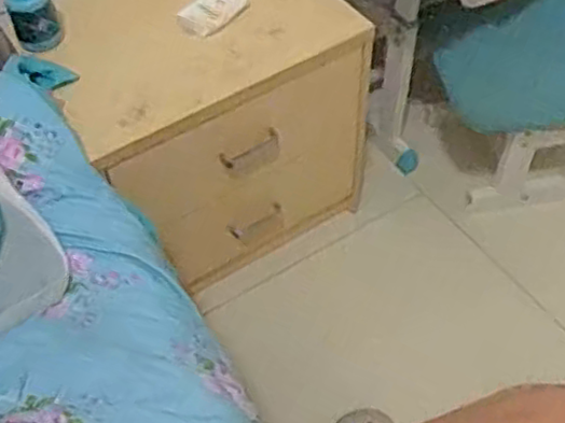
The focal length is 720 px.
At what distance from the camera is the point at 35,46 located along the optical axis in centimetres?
106.5

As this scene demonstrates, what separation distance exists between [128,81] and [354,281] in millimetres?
776

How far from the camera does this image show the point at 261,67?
1056 mm

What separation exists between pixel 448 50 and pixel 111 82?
625 mm

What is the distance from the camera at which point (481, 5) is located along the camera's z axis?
1.236 m

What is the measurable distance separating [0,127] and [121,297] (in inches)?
11.47

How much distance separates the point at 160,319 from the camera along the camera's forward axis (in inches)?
32.65

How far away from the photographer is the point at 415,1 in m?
1.247

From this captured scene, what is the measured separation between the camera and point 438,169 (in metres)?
1.549

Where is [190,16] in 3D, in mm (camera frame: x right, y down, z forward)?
(-146, -307, 1111)

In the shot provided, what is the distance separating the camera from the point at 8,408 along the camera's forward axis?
755 millimetres

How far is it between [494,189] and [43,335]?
914 mm

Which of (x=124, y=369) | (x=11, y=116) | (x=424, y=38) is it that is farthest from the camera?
(x=424, y=38)

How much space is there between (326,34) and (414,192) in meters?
0.568

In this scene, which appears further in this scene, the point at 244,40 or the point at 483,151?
the point at 483,151

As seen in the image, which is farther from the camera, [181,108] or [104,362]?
[181,108]

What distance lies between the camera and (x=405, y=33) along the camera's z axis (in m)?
1.337

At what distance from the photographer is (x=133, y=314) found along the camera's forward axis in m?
0.823

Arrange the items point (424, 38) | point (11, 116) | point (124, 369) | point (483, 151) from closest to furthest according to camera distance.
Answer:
1. point (124, 369)
2. point (11, 116)
3. point (424, 38)
4. point (483, 151)

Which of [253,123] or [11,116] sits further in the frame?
[253,123]

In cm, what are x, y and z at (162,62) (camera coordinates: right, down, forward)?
(-18.3, -22.6, 107.3)

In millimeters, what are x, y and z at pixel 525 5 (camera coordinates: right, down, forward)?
(424, -361, 1272)

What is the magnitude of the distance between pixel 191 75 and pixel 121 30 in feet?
0.495
